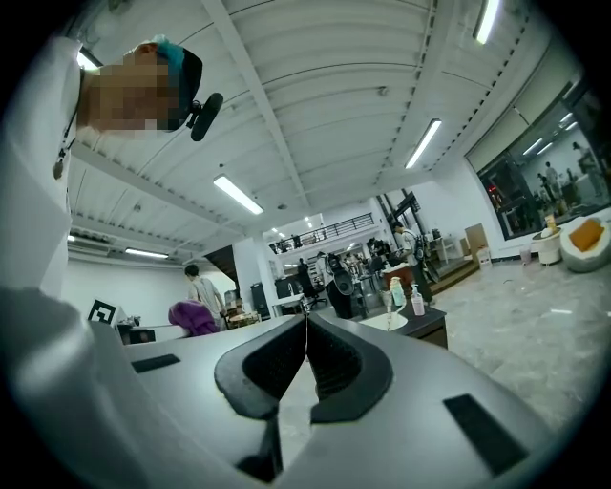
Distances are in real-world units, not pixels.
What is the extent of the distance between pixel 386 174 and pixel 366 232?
261.1 cm

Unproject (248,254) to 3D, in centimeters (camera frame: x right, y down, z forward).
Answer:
(-161.2, 31.2, 400.3)

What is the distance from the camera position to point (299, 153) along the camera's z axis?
1932 mm

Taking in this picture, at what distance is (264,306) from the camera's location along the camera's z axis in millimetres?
3685

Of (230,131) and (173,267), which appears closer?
(230,131)

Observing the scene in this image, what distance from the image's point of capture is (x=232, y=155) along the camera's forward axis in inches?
63.07

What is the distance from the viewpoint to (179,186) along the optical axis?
5.579 ft

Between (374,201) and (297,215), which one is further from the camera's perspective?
(374,201)

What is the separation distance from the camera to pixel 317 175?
2561 mm

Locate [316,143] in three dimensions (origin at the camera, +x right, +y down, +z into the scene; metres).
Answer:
(0.169, -1.432, 1.824)

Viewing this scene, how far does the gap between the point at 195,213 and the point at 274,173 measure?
63.21 inches

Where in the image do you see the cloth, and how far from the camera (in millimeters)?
[194, 316], 184 millimeters

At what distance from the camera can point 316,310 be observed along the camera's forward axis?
3.486 meters

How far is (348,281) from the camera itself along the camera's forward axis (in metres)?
2.451

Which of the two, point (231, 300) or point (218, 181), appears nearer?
point (218, 181)

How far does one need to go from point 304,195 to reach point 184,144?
7.027 feet

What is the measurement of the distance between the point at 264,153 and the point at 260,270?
106.76 inches

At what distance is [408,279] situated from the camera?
267.7cm

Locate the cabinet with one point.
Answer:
[431,329]
